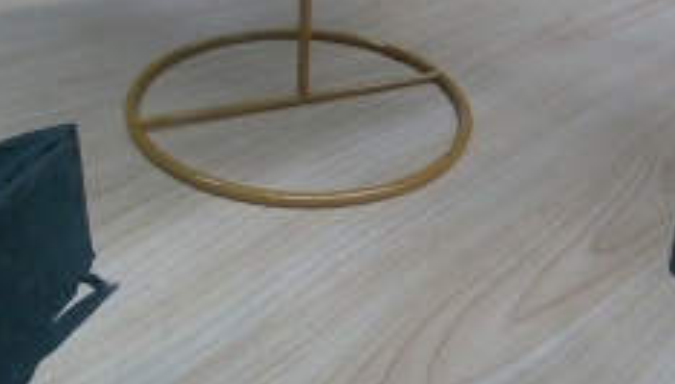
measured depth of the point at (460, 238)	23cm
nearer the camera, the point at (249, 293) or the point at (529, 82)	the point at (249, 293)
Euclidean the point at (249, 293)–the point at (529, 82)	21cm
